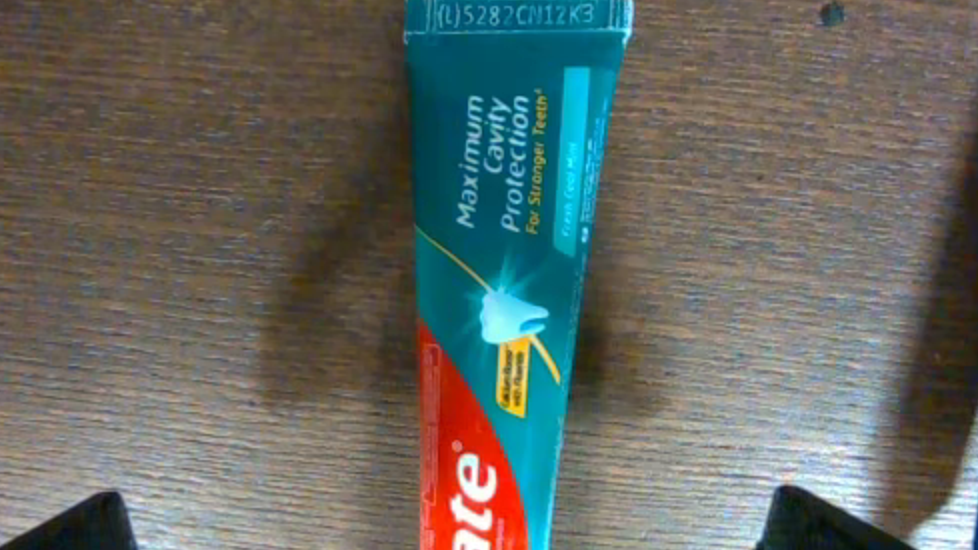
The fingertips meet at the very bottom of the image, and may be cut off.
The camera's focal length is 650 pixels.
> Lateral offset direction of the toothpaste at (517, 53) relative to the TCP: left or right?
right
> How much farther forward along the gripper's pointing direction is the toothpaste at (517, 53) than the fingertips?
0.033 m
